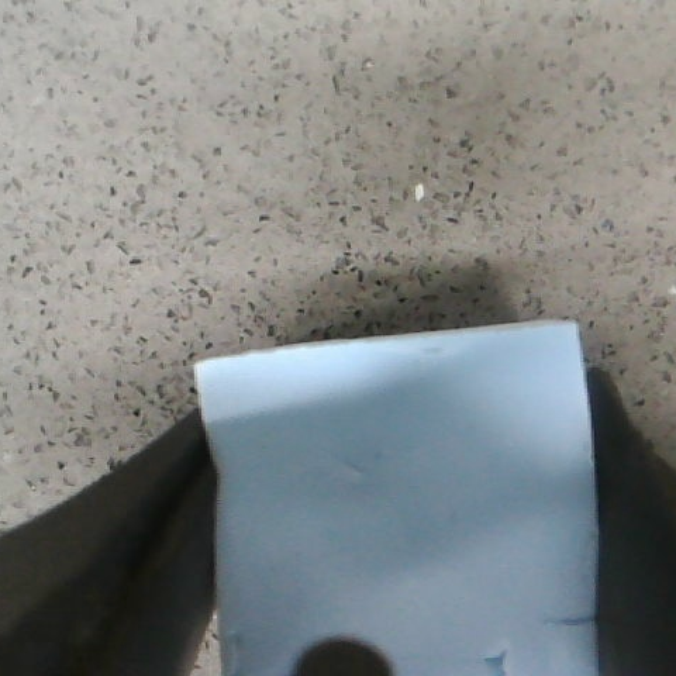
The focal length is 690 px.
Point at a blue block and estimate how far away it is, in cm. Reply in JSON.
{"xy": [399, 495], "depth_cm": 10.2}
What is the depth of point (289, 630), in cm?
10.1
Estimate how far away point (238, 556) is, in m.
0.101
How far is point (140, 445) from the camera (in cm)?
16.1
